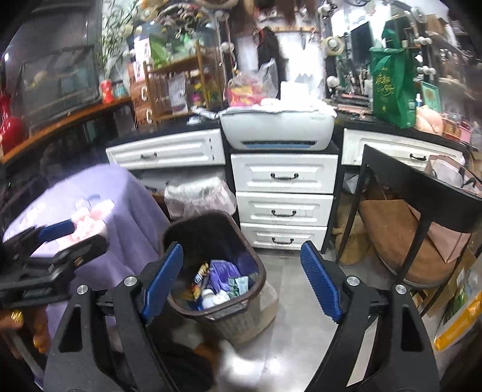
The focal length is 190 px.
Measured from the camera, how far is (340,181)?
2.296 ft

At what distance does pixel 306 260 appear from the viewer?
107 millimetres

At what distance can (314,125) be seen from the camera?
556mm

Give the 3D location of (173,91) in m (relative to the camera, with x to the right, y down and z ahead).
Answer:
(-0.372, -0.565, 0.851)

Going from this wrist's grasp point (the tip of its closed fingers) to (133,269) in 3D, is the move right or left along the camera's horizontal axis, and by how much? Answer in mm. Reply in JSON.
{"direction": "left", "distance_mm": 207}

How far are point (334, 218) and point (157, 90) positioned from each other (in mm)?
1240

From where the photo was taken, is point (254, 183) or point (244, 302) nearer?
point (244, 302)

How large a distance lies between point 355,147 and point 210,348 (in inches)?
40.20

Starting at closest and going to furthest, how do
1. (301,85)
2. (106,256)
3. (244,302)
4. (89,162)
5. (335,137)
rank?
(106,256)
(244,302)
(301,85)
(335,137)
(89,162)

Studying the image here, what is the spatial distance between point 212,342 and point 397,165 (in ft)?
3.05

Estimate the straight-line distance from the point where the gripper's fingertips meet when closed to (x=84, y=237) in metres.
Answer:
0.29

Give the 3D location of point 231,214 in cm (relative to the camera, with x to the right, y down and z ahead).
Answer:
(-4.5, 9.0, 85.0)

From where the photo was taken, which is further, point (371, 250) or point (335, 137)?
point (371, 250)

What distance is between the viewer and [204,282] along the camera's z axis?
0.54 metres

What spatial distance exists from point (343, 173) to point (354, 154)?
97 mm

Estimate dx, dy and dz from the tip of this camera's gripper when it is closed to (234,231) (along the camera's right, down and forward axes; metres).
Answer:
(-0.020, 0.058, 0.347)

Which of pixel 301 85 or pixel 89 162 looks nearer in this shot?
pixel 301 85

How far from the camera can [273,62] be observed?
0.64 meters

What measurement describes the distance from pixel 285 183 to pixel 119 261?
2.139 ft

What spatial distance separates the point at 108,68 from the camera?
37.17 inches

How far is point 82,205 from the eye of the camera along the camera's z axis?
32.6cm

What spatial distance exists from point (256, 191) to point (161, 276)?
0.74 m

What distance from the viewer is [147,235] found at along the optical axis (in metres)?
0.45

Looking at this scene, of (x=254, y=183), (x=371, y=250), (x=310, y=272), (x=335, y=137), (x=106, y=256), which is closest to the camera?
(x=310, y=272)

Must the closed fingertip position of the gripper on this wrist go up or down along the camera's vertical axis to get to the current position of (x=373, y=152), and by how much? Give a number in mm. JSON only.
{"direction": "up", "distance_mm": 166}

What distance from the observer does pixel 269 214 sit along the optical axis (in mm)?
844

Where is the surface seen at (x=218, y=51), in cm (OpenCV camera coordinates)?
(-11.7, -75.9, 76.1)
